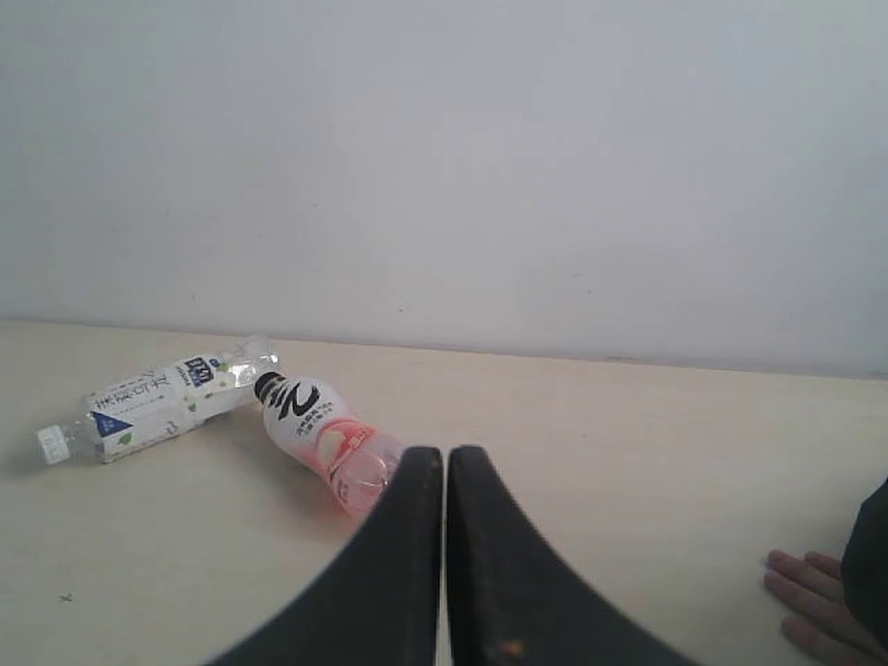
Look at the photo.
<question>Can I get the width of the bottle at x=168, y=401? Answer in cm. Roughly is fine.</question>
<answer>6 cm</answer>
<question>Please report the distance between the lens and the bottle at x=168, y=401. Answer in cm. Roughly is fine.</question>
<answer>61 cm</answer>
